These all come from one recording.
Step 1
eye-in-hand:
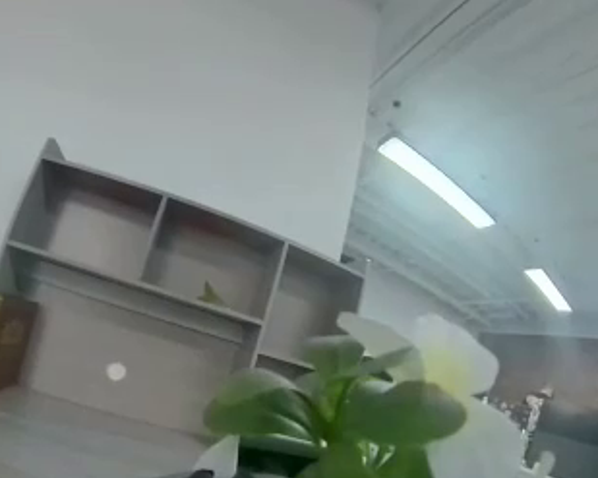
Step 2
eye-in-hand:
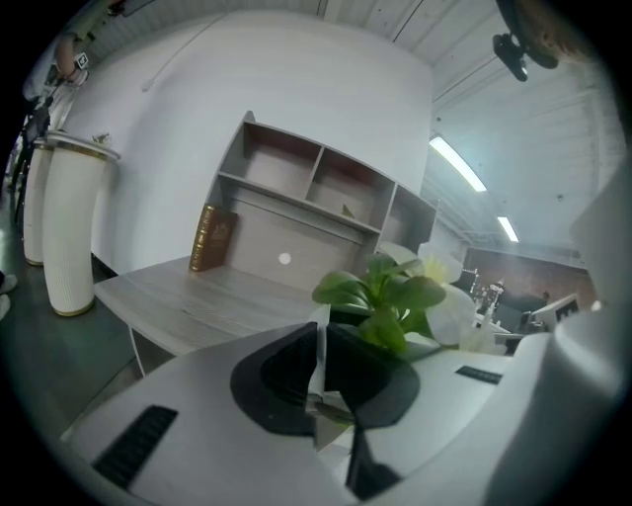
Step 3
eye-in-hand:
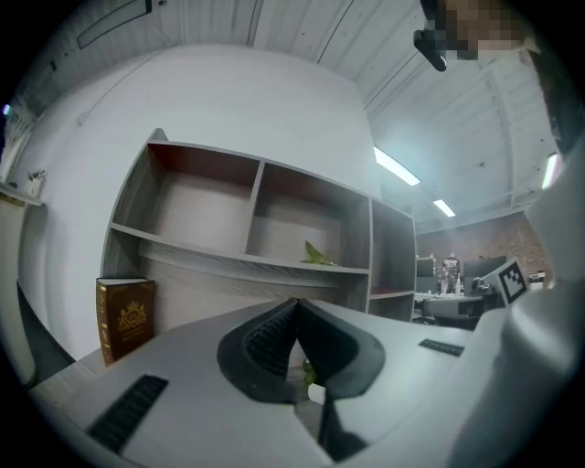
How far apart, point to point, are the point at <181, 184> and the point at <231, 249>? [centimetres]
25.3 centimetres
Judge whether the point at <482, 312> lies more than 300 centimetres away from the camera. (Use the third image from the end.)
yes
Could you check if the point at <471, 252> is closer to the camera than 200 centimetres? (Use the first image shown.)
no
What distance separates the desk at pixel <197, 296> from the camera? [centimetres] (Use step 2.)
30.7 centimetres
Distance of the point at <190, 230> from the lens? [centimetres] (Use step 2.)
52.4 centimetres
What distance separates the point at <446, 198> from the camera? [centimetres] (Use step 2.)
252.4 centimetres
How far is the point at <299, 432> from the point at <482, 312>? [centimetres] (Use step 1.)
556.1 centimetres
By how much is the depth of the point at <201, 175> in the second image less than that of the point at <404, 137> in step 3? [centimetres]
96.1 centimetres
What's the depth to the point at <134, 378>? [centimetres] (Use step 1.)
58.1 centimetres
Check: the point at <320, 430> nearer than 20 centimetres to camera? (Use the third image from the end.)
yes
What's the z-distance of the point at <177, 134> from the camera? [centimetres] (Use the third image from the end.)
82.7 centimetres
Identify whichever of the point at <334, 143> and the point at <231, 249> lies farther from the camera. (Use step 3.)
the point at <334, 143>
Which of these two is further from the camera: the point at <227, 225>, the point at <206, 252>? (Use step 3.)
the point at <227, 225>
